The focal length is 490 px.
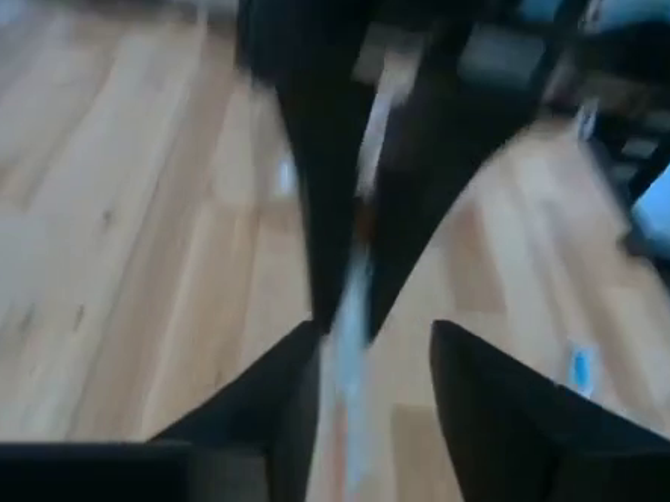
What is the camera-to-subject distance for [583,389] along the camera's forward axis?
0.308m

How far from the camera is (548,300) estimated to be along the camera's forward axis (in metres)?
0.357

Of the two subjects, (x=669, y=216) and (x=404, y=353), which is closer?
(x=404, y=353)

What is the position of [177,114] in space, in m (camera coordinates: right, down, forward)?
(-0.138, -0.120, 0.430)

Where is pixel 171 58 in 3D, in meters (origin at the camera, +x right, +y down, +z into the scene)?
(-0.163, -0.193, 0.490)

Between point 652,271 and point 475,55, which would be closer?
point 475,55

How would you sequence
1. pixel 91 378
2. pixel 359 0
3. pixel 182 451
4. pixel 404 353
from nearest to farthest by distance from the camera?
pixel 182 451 < pixel 359 0 < pixel 91 378 < pixel 404 353

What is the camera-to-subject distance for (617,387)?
315 millimetres

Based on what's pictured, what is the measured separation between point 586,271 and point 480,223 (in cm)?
9.0

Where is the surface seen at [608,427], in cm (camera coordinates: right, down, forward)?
(3.5, 2.2, 6.2)

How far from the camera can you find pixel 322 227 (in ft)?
0.421

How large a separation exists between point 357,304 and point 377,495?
0.155m

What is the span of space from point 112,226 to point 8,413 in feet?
0.438

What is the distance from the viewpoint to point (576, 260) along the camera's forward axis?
390mm

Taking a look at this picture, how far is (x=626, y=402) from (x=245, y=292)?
9.99 inches

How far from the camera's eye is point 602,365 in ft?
1.067

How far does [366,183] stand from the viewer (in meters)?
0.133

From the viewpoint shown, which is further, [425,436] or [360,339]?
[425,436]

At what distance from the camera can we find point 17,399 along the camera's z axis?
24.8 cm

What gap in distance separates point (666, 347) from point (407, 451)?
21.7cm

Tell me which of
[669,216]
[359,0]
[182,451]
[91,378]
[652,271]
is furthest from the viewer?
[669,216]

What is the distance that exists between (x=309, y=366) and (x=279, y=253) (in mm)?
265

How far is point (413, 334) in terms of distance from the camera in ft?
1.036
